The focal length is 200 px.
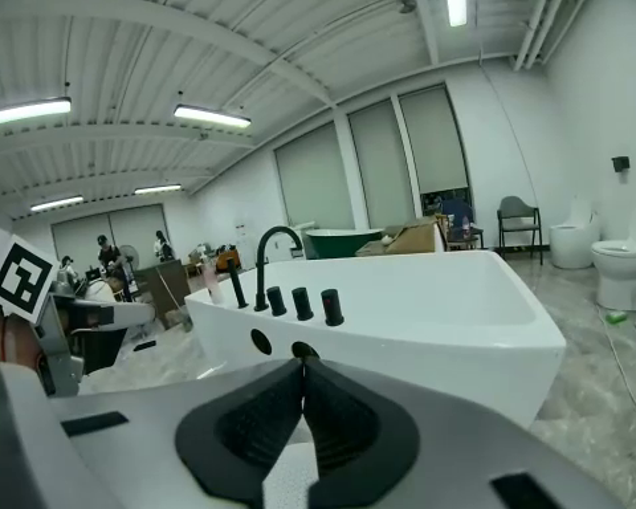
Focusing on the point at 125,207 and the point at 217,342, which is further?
the point at 125,207

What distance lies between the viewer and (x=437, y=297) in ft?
2.626

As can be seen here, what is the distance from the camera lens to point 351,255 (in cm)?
290.0

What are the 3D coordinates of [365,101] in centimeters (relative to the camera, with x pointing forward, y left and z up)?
(279.9, -79.0, 249.9)

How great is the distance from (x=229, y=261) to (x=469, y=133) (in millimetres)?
3315

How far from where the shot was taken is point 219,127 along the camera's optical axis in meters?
3.068

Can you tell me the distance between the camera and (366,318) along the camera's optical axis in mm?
479

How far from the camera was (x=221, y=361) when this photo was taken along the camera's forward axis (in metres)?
0.947

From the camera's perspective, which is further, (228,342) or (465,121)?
(465,121)

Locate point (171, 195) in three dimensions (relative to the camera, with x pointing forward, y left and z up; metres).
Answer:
(4.850, 4.200, 1.741)

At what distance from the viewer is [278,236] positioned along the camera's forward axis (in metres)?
3.756

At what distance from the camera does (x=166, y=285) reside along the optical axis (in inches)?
75.41

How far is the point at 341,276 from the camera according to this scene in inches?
44.34

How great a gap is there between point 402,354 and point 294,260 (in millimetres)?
3377

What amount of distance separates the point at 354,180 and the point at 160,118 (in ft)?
10.606

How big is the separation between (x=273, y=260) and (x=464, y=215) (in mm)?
3347

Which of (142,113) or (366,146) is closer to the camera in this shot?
(142,113)

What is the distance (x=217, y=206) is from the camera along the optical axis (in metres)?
5.398

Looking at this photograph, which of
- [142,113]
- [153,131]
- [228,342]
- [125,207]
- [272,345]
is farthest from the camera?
[125,207]

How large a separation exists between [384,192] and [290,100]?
219.4cm

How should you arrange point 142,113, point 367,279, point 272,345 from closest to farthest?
point 272,345, point 367,279, point 142,113

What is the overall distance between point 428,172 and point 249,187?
3.792 meters

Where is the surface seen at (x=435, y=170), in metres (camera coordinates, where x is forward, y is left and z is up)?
(2.670, -1.762, 1.263)
